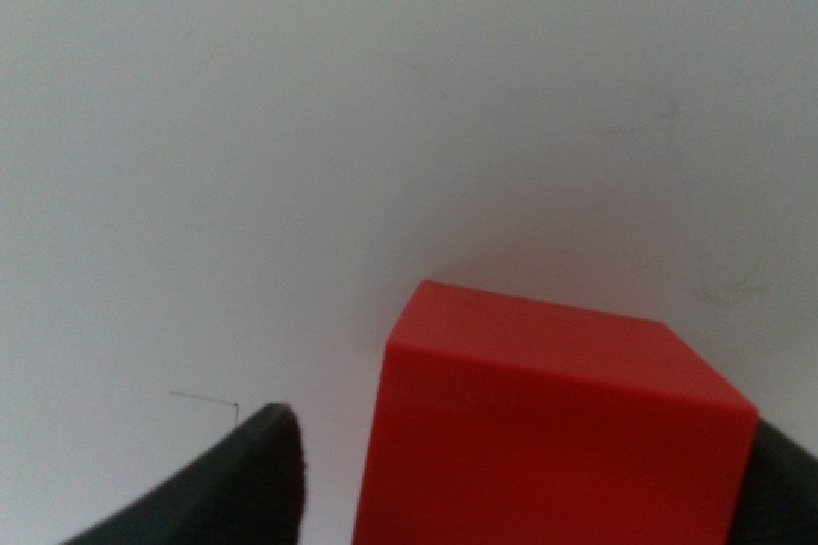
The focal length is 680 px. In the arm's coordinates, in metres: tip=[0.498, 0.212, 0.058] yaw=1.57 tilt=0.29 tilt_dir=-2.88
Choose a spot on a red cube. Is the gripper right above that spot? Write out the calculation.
Red cube: pixel (546, 409)
Spot straight below the gripper: (508, 454)
Error right in the picture ≈ 0.006 m
Error up in the picture ≈ 0.013 m
Picture right, in the arm's axes = (cos(yaw), sin(yaw)) = (cos(1.57), sin(1.57)) = (0.001, 1.000)
Picture up, in the arm's axes = (-sin(yaw), cos(yaw)) = (-1.000, 0.001)
Move = error right · picture right + error up · picture up = 0.006 · (0.001, 1.000) + 0.013 · (-1.000, 0.001) = (-0.013, 0.006) m
Target = tip + move = (0.498, 0.212) + (-0.013, 0.006) = (0.485, 0.218) m
Distance to move = √((-0.013)² + 0.006²) = 0.014 m
Lined up (within 0.02 m)? 0.014 < 0.02, so yes
